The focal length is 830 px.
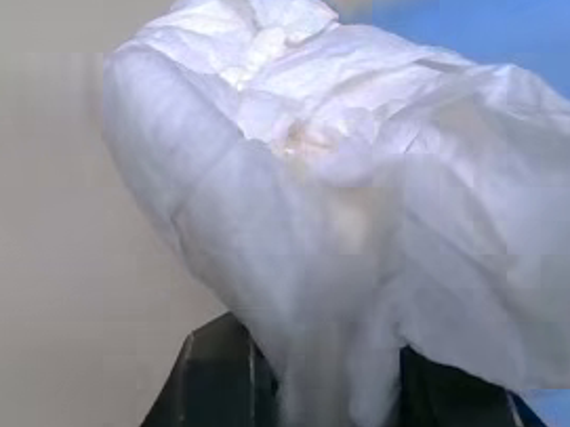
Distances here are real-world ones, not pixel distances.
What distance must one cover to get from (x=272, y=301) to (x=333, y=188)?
0.012m

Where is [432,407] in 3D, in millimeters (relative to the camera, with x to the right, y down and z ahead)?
(12, 16, 69)

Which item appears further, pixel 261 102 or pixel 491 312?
pixel 261 102

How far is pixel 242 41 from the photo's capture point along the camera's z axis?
0.358 ft

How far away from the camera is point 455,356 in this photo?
2.83 inches

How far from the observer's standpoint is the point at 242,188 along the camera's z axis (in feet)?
0.251

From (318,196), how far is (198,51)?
36 mm

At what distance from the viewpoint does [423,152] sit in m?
0.076

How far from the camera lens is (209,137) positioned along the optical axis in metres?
0.082

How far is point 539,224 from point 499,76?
2.0cm

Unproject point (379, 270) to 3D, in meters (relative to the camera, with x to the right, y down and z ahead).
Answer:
(0.008, 0.005, 0.074)

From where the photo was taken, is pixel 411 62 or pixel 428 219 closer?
pixel 428 219

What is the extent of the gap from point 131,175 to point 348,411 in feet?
0.116

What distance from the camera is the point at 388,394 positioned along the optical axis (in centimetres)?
7.4

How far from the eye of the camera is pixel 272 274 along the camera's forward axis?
2.87 inches

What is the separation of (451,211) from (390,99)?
0.023m

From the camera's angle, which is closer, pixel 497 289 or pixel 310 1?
pixel 497 289

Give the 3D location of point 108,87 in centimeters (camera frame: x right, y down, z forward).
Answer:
(-2.0, -1.4, 9.6)

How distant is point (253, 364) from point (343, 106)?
33 millimetres

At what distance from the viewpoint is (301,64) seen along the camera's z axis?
10.3cm

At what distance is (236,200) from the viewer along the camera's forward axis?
0.249 ft
